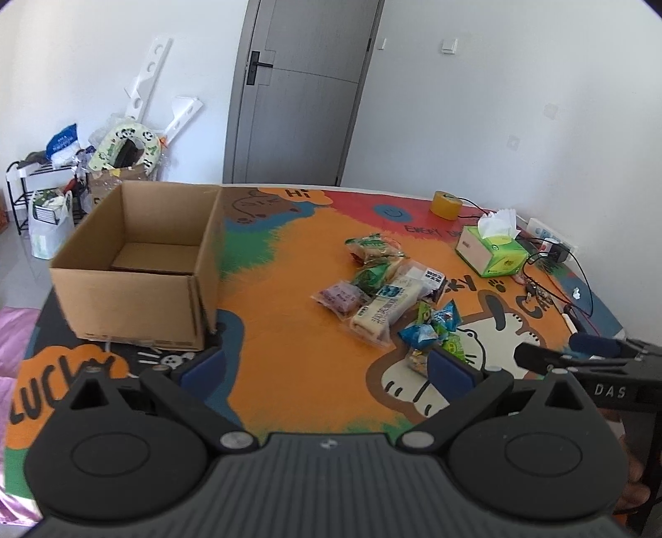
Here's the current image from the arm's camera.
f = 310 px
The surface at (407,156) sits 150.3 cm from the camera.
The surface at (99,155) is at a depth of 122.5 cm.
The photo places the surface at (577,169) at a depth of 68.5 cm.
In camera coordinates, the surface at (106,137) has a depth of 118.7 cm.
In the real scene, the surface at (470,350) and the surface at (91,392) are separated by 40.1 cm, point to point.
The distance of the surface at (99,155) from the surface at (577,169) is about 207.1 cm.
